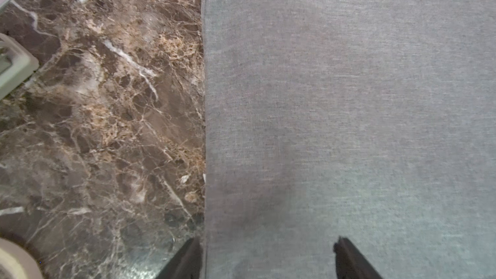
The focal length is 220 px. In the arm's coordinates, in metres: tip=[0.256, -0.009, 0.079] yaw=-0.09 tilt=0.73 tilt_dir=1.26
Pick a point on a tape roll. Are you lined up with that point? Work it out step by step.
Tape roll: pixel (25, 275)
Spot straight below the gripper: (249, 220)
Error right in the picture ≈ -0.137 m
Error up in the picture ≈ -0.024 m
Picture right, in the arm's axes = (cos(yaw), sin(yaw)) = (cos(-0.09), sin(-0.09)) = (0.996, -0.090)
Picture up, in the arm's axes = (-sin(yaw), cos(yaw)) = (0.090, 0.996)
Move = error right * picture right + error up * picture up = -0.137 * (0.996, -0.090) + (-0.024) * (0.090, 0.996) = (-0.139, -0.012) m
Target = tip + move = (0.256, -0.009) + (-0.139, -0.012) = (0.117, -0.021) m
Distance to move = sqrt((-0.139)^2 + (-0.012)^2) = 0.140 m
Lined up (within 0.02 m)? 0.140 >= 0.02, so no
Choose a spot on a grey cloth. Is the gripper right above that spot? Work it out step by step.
Grey cloth: pixel (397, 105)
Spot straight below the gripper: (249, 220)
Error right in the picture ≈ 0.111 m
Error up in the picture ≈ 0.080 m
Picture right, in the arm's axes = (cos(yaw), sin(yaw)) = (cos(-0.09), sin(-0.09)) = (0.996, -0.090)
Picture up, in the arm's axes = (-sin(yaw), cos(yaw)) = (0.090, 0.996)
Move = error right * picture right + error up * picture up = 0.111 * (0.996, -0.090) + 0.080 * (0.090, 0.996) = (0.118, 0.070) m
Target = tip + move = (0.256, -0.009) + (0.118, 0.070) = (0.374, 0.061) m
Distance to move = sqrt(0.118^2 + 0.070^2) = 0.137 m
Lined up (within 0.02 m)? 0.137 >= 0.02, so no
